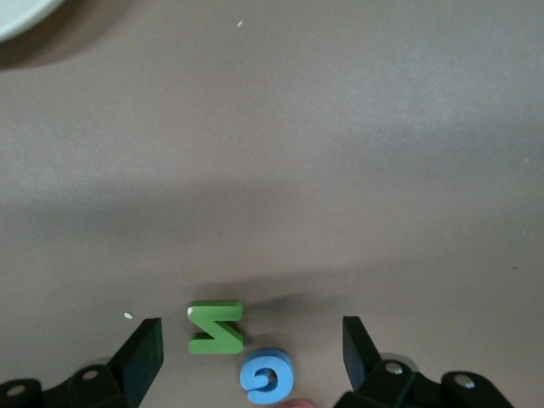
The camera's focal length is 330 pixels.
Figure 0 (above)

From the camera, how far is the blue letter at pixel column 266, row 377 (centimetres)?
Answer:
Approximately 19.4 centimetres
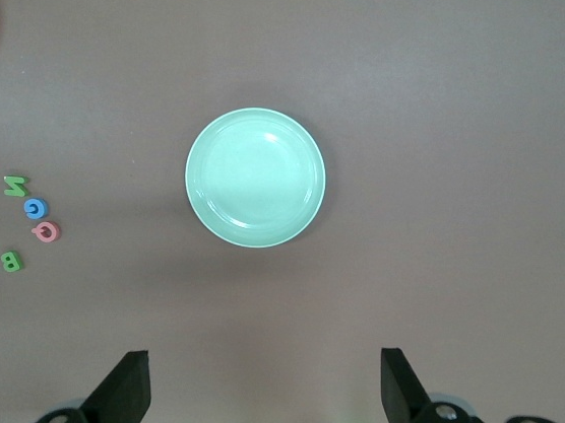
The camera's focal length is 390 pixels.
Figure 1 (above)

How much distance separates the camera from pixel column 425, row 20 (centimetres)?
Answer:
Approximately 52.3 centimetres
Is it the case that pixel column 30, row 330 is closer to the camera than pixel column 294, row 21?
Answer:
No
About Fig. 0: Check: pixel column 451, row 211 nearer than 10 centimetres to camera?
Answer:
No
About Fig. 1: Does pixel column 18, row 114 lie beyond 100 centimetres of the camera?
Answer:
No
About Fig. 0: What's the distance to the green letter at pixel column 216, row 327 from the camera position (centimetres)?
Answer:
Approximately 18.9 centimetres
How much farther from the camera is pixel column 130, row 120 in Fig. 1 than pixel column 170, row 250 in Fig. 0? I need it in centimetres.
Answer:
38.6 centimetres
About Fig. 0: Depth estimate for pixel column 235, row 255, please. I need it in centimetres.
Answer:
Approximately 19.0 centimetres
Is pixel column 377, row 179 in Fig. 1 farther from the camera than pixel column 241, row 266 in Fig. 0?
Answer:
Yes
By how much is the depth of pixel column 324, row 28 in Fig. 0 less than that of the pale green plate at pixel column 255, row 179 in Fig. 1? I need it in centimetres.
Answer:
40.2 centimetres
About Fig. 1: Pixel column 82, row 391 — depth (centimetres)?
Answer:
Approximately 67.3 centimetres
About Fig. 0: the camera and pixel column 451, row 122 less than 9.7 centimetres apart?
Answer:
No
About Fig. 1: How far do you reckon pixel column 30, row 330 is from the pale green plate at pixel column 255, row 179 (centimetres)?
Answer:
Approximately 45.9 centimetres
